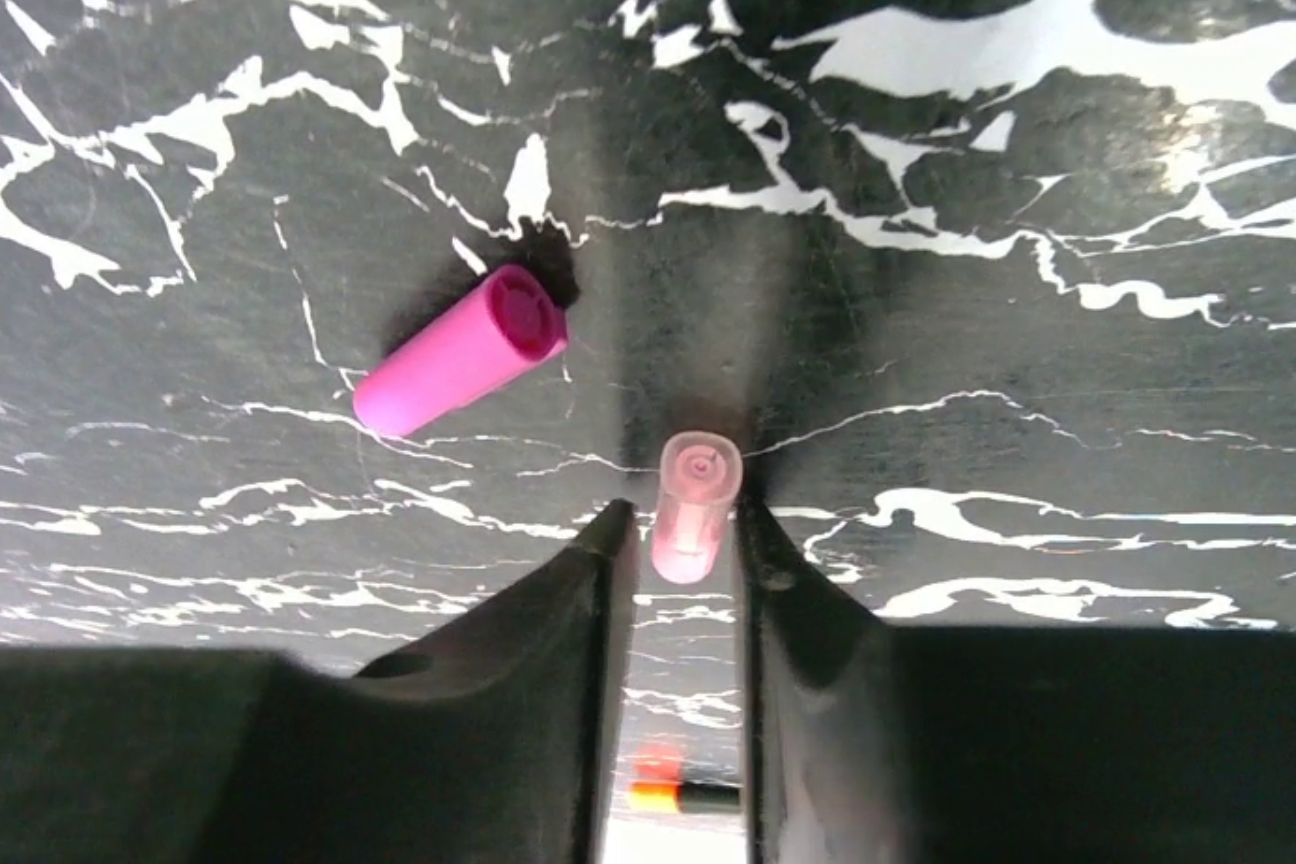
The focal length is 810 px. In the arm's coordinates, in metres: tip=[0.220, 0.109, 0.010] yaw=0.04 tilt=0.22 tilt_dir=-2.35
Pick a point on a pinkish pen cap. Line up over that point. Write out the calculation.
Pinkish pen cap: pixel (692, 490)
Going straight down, the gripper lands at: (680, 519)
Gap right in the image ~ 0.004 m
Gap up in the image ~ 0.020 m
Image right, in the arm's axes = (cos(yaw), sin(yaw)) = (cos(0.04), sin(0.04)) = (0.999, 0.040)
Image up, in the arm's axes = (-sin(yaw), cos(yaw)) = (-0.040, 0.999)
Move = gap right * image right + gap up * image up = 0.004 * (0.999, 0.040) + 0.020 * (-0.040, 0.999) = (0.003, 0.020) m
Target = tip + move = (0.220, 0.109) + (0.003, 0.020) = (0.223, 0.129) m
Distance to move = sqrt(0.003**2 + 0.020**2) = 0.02022 m
Lined up before moving (within 0.02 m)? 0.02022 >= 0.02, so no
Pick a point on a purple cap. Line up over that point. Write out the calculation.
Purple cap: pixel (457, 348)
Going straight down, the gripper lands at: (680, 519)
Gap right in the image ~ -0.024 m
Gap up in the image ~ 0.057 m
Image right, in the arm's axes = (cos(yaw), sin(yaw)) = (cos(0.04), sin(0.04)) = (0.999, 0.040)
Image up, in the arm's axes = (-sin(yaw), cos(yaw)) = (-0.040, 0.999)
Move = gap right * image right + gap up * image up = -0.024 * (0.999, 0.040) + 0.057 * (-0.040, 0.999) = (-0.026, 0.056) m
Target = tip + move = (0.220, 0.109) + (-0.026, 0.056) = (0.194, 0.165) m
Distance to move = sqrt((-0.026)**2 + 0.056**2) = 0.062 m
Lined up before moving (within 0.02 m)? 0.062 >= 0.02, so no
